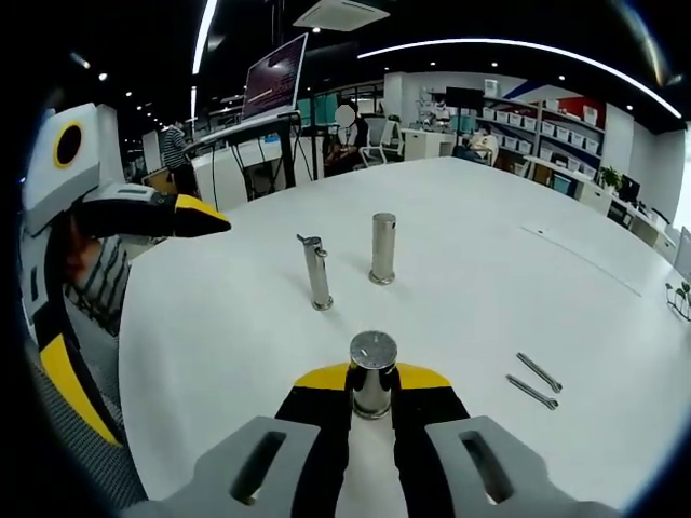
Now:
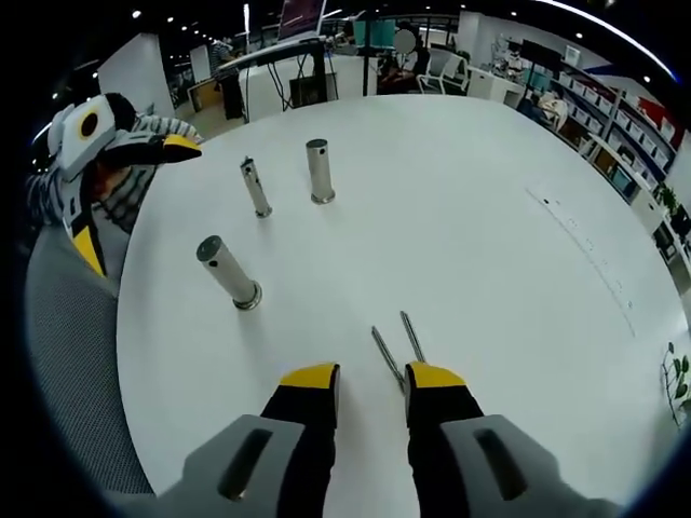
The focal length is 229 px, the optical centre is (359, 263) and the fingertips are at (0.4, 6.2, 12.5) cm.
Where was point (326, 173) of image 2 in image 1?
[391, 249]
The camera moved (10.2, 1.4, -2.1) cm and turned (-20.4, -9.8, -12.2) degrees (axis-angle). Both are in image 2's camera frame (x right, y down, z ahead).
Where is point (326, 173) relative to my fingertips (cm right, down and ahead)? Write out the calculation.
In image 1: (391, 249)
Lens distortion: small
With the camera's turn undone = (391, 249) rotated by (20.4, 9.8, 12.2) degrees = (449, 172)
Disparity in x = 449 − 326 = 123 px
Pixels from centre = 449 − 359 = 90 px
Depth = (focal length × move right − pixels from centre × move ahead) / disparity = (229 × 10.2 − 90 × (-2.1)) / 123 = (2335.8 − (-189)) / 123 = 2524.8 / 123 = 20.5 cm
Right of the camera ≈ -3.1 cm
Down from the camera ≈ -8.7 cm
From the fingertips = (right, down, depth) − fingertips = (-3.1, -8.7, 20.5) − (0.4, 6.2, 12.5) = (-3.5, -14.9, 8.0) cm
Would the fingertips close on that exact spot? no
